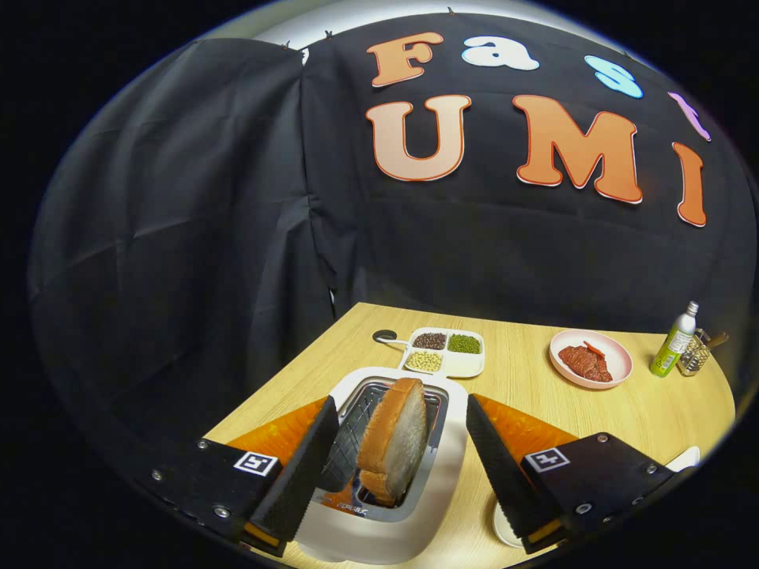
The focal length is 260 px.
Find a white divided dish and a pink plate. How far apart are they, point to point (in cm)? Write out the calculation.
White divided dish: pixel (460, 364), depth ≈ 46.3 cm
Pink plate: pixel (572, 337), depth ≈ 51.5 cm
Offset in the image plane ≈ 29.7 cm
Depth offset = 51.5 - 46.3 = 5.2 cm
Distance = √(offset in the image plane² + depth offset²) = √(29.7² + 5.2²) = 30.2 cm
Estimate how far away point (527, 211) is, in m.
0.61
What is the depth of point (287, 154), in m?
0.66
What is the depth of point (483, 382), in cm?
43.6
